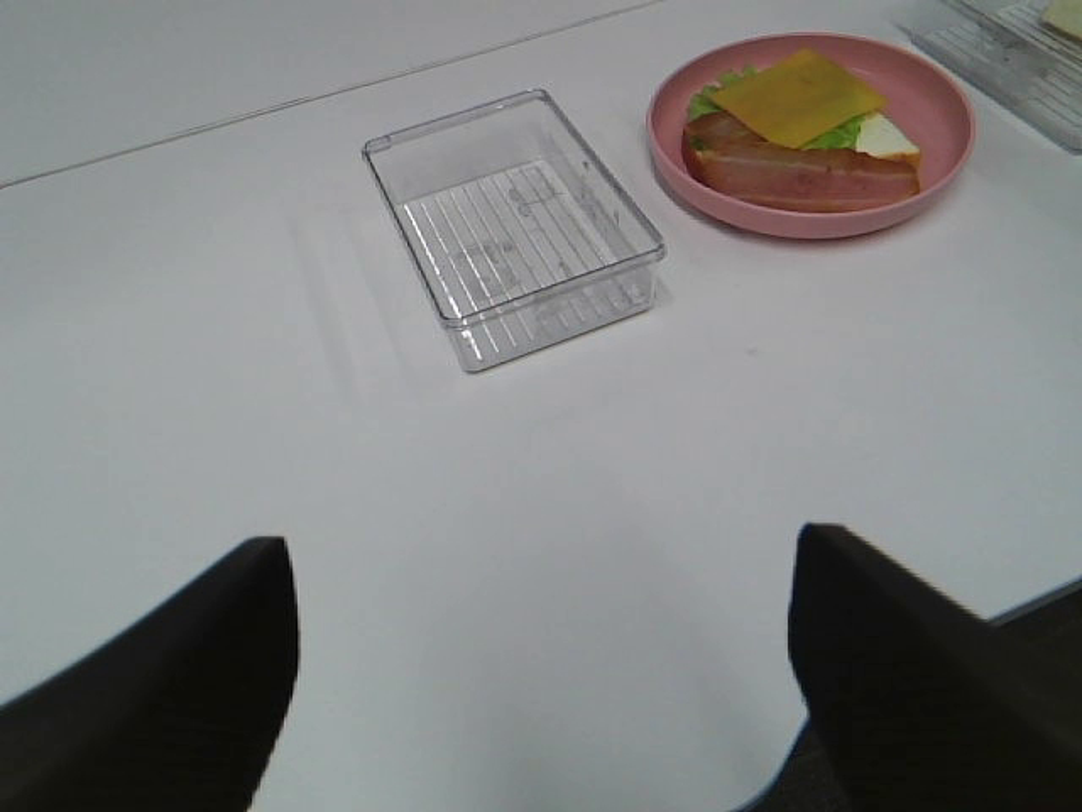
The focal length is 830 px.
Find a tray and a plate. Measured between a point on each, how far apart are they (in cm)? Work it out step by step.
Tray: pixel (513, 252), depth ≈ 54.2 cm
Plate: pixel (947, 102), depth ≈ 56.0 cm
Offset in the image plane ≈ 30.6 cm
Depth offset = 56.0 - 54.2 = 1.8 cm
Distance = √(offset in the image plane² + depth offset²) = √(30.6² + 1.8²) = 30.7 cm
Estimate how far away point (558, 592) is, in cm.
38.4
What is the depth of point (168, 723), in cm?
8.2
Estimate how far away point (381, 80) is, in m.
0.698
